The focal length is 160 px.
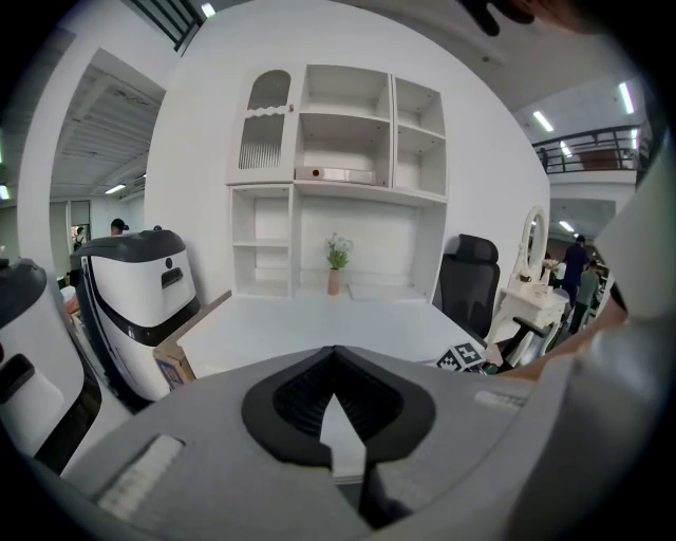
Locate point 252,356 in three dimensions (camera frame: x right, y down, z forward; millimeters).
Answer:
(-227, 241, 368)

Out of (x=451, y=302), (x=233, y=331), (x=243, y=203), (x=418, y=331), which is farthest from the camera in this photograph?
(x=451, y=302)

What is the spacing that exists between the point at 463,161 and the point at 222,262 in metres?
1.720

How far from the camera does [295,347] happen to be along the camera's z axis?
1.410ft

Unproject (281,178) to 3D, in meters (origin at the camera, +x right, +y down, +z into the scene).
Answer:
(-0.221, -0.356, 0.565)

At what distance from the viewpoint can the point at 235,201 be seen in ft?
1.992

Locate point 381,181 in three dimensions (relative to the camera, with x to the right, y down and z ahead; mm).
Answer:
(208, -404, 677)

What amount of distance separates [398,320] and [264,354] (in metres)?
0.498

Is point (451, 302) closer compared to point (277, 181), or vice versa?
point (277, 181)

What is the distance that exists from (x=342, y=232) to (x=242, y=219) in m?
0.536

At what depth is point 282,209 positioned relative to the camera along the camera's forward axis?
84.0 cm

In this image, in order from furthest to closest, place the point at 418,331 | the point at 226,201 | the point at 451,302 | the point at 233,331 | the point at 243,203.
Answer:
1. the point at 451,302
2. the point at 243,203
3. the point at 226,201
4. the point at 418,331
5. the point at 233,331

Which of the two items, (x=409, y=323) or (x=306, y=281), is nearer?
(x=409, y=323)

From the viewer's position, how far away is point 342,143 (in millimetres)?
757

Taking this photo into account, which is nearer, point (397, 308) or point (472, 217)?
point (397, 308)

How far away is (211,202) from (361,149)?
936 mm

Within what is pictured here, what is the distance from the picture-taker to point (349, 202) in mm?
856

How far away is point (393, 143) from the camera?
1.843 ft

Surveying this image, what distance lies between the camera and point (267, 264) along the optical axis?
3.011 feet

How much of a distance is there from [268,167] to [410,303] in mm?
894

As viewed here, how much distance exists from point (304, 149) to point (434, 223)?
0.799 meters

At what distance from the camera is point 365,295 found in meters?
0.813

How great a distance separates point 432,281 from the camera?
75.5cm
